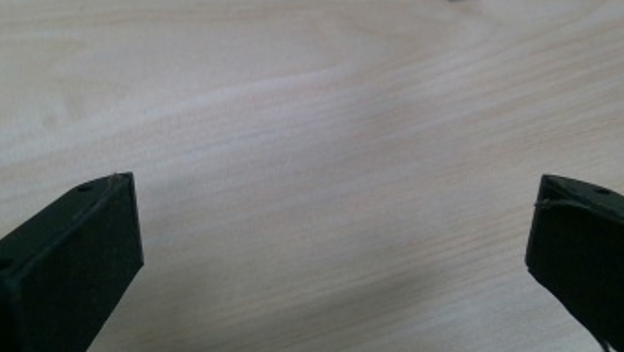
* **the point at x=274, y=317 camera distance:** 11 cm
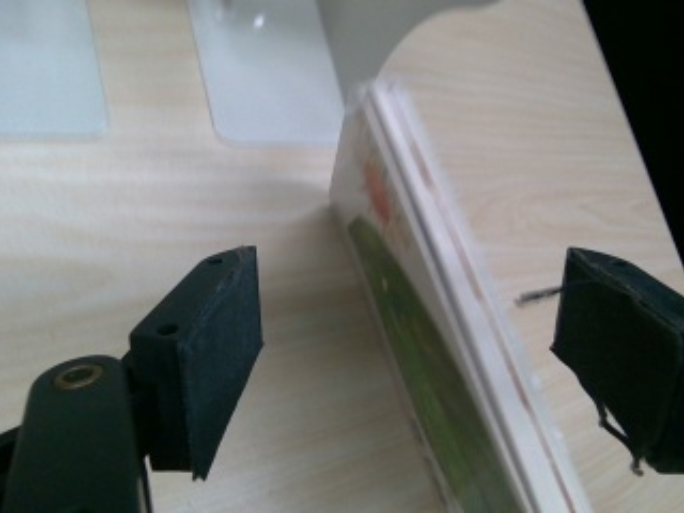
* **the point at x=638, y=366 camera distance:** 8 cm
